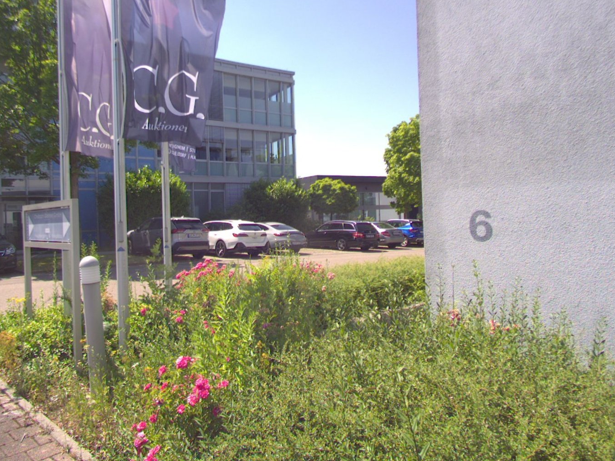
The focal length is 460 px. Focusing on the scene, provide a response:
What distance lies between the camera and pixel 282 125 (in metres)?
32.5

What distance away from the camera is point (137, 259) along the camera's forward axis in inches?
640

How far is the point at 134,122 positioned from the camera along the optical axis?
4.52 metres

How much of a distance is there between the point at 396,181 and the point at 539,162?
3099 centimetres

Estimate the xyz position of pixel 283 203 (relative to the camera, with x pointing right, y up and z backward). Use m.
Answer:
(-1.49, 1.61, -27.42)

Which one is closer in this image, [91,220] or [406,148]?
[91,220]

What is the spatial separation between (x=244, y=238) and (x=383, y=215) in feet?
160

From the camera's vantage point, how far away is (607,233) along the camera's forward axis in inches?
207

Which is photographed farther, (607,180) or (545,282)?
(545,282)

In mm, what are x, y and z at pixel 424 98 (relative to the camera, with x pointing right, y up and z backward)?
(1622, 1799, -6558)

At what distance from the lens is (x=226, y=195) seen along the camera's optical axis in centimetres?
2965

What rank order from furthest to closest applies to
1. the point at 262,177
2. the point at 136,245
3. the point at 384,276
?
1. the point at 262,177
2. the point at 136,245
3. the point at 384,276

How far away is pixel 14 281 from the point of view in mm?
11134

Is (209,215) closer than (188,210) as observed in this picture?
No

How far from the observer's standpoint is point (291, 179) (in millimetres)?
32843

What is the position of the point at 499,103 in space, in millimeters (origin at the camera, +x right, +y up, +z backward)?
(2358, 1542, -5906)

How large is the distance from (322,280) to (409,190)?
877 inches

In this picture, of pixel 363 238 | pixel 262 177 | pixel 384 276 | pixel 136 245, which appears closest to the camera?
pixel 384 276

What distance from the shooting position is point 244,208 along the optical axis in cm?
2738

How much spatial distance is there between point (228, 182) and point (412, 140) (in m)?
12.0

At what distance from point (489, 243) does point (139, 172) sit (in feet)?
63.5

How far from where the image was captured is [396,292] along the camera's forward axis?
32.0 ft

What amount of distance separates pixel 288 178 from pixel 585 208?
92.5 ft
